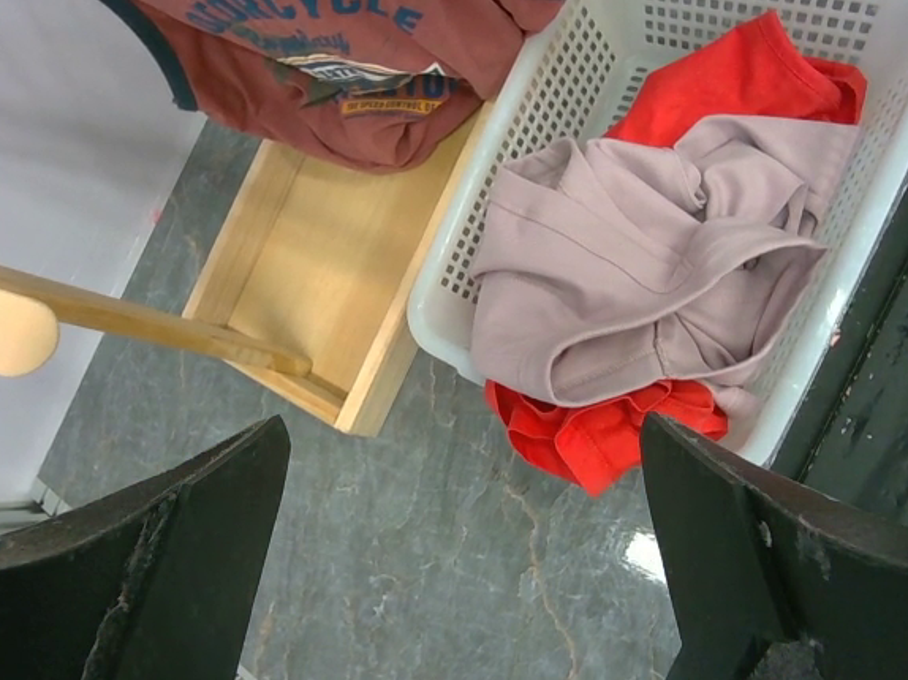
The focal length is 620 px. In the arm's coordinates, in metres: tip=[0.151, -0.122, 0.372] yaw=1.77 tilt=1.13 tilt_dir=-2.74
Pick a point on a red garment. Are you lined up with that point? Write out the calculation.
Red garment: at (589, 446)
Going straight down, the gripper lands at: (653, 464)
Error right in the picture ≈ -0.020 m
Error up in the picture ≈ 0.007 m
Picture right, in the arm's axes = (cos(yaw), sin(yaw)) = (cos(1.77), sin(1.77)) = (-0.198, 0.980)
Picture up, in the arm's axes = (-sin(yaw), cos(yaw)) = (-0.980, -0.198)
Move = error right · picture right + error up · picture up = -0.020 · (-0.198, 0.980) + 0.007 · (-0.980, -0.198) = (-0.003, -0.021) m
Goal = tip + move = (0.151, -0.122) + (-0.003, -0.021) = (0.148, -0.143) m
Distance to move = √((-0.003)² + (-0.021)²) = 0.021 m
Lined up (within 0.02 m)? 0.021 ≥ 0.02, so no
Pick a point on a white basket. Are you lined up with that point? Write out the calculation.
White basket: at (894, 22)
Going straight down, the gripper lands at: (653, 464)
Error right in the picture ≈ 0.179 m
Error up in the picture ≈ 0.275 m
Picture right, in the arm's axes = (cos(yaw), sin(yaw)) = (cos(1.77), sin(1.77)) = (-0.198, 0.980)
Picture up, in the arm's axes = (-sin(yaw), cos(yaw)) = (-0.980, -0.198)
Move = error right · picture right + error up · picture up = 0.179 · (-0.198, 0.980) + 0.275 · (-0.980, -0.198) = (-0.305, 0.121) m
Goal = tip + move = (0.151, -0.122) + (-0.305, 0.121) = (-0.154, -0.001) m
Distance to move = √((-0.305)² + 0.121²) = 0.328 m
Lined up (within 0.02 m)? 0.328 ≥ 0.02, so no
